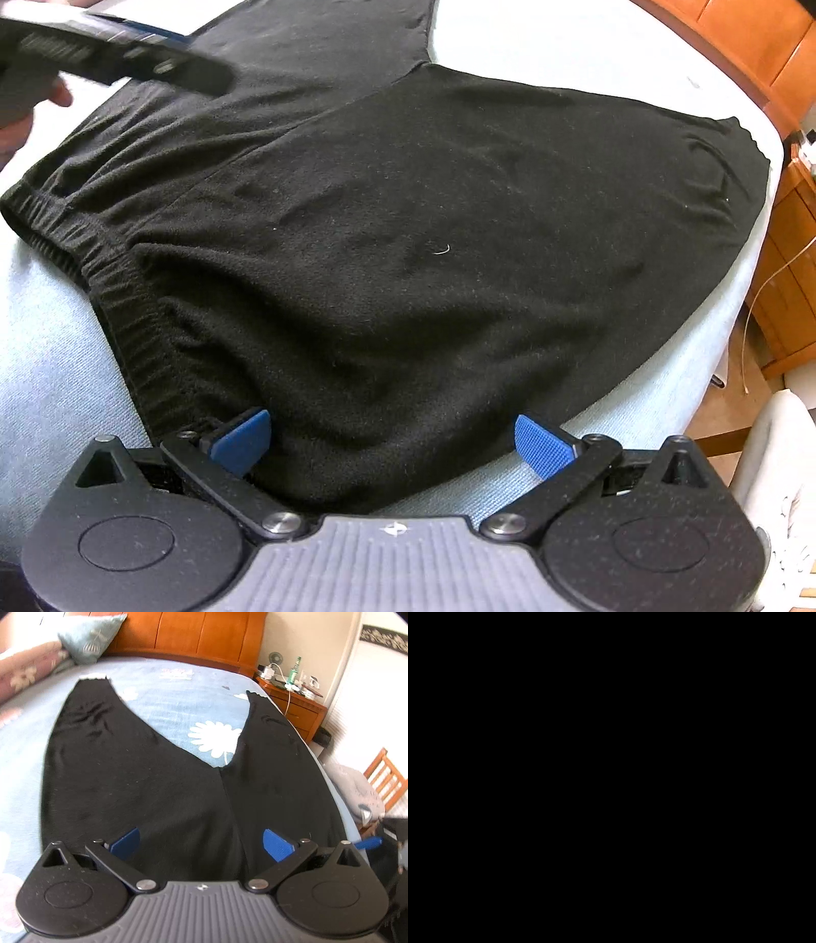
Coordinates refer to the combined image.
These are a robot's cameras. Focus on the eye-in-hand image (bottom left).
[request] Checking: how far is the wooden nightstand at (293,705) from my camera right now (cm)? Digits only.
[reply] 99.4
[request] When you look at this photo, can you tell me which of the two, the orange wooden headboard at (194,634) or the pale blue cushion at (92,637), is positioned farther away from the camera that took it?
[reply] orange wooden headboard
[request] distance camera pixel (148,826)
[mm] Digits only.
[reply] 195
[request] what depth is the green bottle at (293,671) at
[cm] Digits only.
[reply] 103.6
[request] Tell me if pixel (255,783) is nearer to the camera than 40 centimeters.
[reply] yes
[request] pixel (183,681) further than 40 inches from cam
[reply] no
